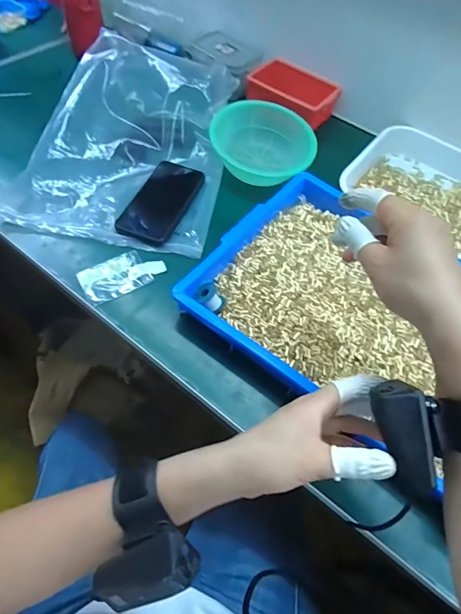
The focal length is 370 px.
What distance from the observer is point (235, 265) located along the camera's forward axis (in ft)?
1.581

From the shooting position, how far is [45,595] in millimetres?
274

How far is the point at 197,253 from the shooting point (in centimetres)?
50.5

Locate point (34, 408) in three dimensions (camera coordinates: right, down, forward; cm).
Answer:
(-50.6, 26.3, 96.4)

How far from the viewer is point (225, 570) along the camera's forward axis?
18.43 inches

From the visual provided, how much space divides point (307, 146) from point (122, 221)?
12.39 inches

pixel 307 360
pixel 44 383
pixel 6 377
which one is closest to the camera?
pixel 307 360

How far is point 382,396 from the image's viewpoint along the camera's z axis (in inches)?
9.88

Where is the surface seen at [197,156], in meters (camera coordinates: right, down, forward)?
(-0.055, -0.246, 0.609)

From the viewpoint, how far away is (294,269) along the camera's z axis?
1.585 feet

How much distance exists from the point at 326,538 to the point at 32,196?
2.139 feet

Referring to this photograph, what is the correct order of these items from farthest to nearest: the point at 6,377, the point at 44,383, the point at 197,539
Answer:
1. the point at 6,377
2. the point at 44,383
3. the point at 197,539

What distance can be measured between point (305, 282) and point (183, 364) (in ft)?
0.603

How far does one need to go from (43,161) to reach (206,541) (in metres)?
0.580

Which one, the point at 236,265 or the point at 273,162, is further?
the point at 273,162

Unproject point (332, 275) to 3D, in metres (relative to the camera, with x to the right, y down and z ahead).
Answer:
(0.136, -0.042, 0.498)

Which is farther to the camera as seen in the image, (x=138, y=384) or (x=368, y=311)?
(x=138, y=384)

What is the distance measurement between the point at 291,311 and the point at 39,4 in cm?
92.4

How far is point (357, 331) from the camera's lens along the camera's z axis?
0.431m

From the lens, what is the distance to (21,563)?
264mm

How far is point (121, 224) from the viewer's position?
0.517m

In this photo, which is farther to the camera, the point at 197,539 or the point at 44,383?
the point at 44,383

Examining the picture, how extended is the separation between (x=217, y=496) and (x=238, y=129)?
0.547 meters
